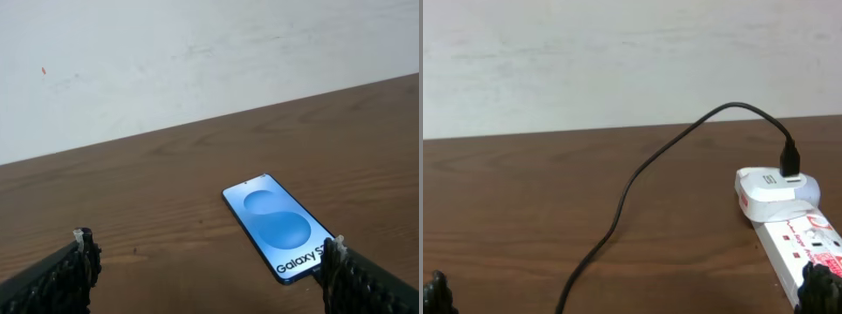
Query: Sideways distance, fingertips to the white plug seen at (774, 192) in metres?
Result: About 0.140 m right, I think.
Query: Along the viewing direction, how far away is the white plug seen at (774, 192) in metres?
Result: Approximately 0.315 m.
